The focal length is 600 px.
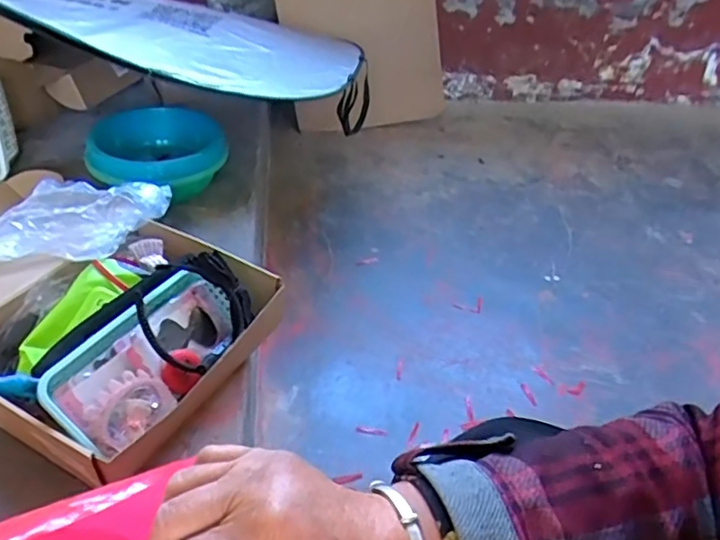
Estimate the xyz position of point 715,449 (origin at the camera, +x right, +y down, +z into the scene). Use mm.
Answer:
(187, 94, 317)

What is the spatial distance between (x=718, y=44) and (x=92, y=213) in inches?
72.23

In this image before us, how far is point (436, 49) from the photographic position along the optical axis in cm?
196.5

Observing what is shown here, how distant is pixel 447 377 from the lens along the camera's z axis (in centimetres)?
106.5

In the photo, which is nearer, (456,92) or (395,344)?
(395,344)

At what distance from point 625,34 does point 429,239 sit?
0.997 meters

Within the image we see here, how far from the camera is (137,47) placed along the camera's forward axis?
108.8 cm

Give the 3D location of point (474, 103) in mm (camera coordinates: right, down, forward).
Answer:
(379, -548, 1993)

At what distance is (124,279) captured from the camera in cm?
80.3

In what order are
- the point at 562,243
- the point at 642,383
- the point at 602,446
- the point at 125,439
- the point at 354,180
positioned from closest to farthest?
1. the point at 602,446
2. the point at 125,439
3. the point at 642,383
4. the point at 562,243
5. the point at 354,180

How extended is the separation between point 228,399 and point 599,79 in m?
1.733

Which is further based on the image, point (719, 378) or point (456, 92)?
point (456, 92)

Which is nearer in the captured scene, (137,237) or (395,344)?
(137,237)

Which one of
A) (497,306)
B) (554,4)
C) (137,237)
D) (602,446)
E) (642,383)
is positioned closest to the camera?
(602,446)

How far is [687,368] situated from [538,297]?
29.9 cm

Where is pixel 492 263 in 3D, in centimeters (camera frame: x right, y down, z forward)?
(29.4, -1.5, 133.5)

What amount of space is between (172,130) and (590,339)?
2.958ft

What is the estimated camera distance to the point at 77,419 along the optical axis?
2.109 feet

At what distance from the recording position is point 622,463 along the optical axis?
12.24 inches

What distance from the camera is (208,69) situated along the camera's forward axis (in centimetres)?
110.7

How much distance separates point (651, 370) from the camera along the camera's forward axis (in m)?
1.117

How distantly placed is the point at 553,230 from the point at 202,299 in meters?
0.941

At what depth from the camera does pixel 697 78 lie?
191.3 cm
